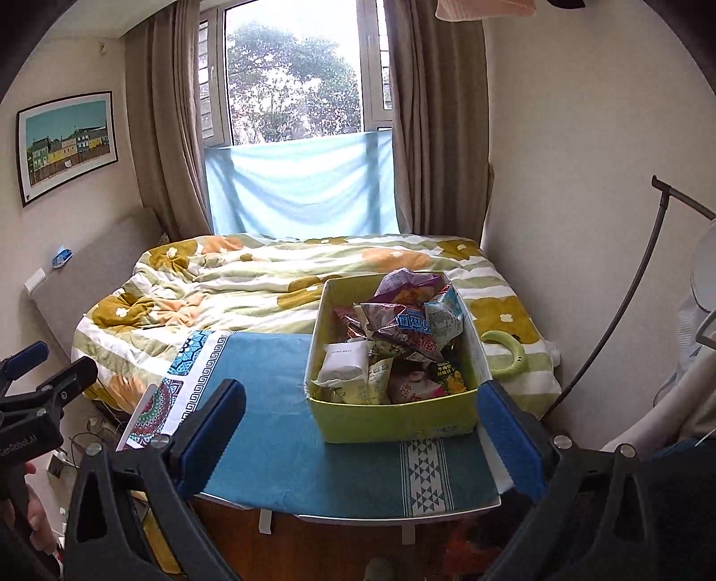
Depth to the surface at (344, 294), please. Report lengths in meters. 0.581
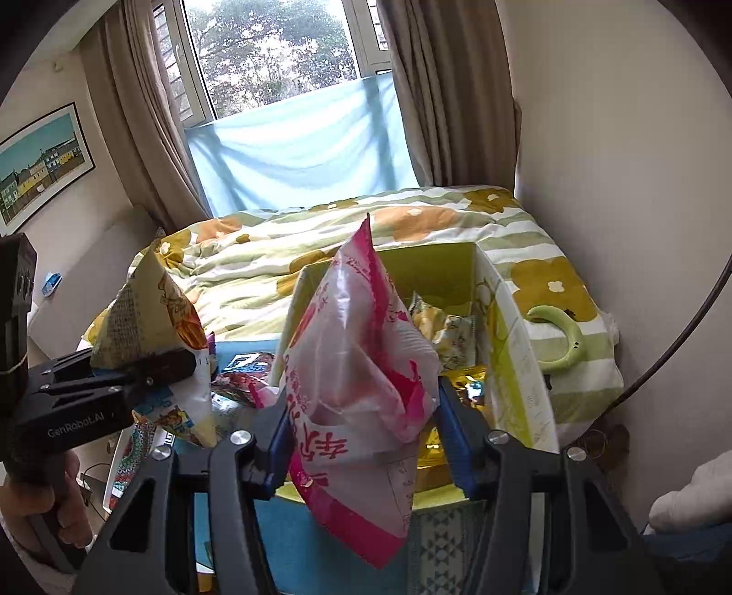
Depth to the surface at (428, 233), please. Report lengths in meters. 0.941
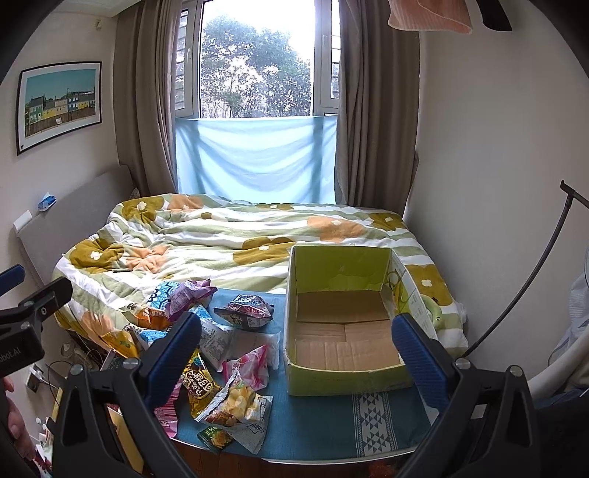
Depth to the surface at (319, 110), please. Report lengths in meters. 1.411
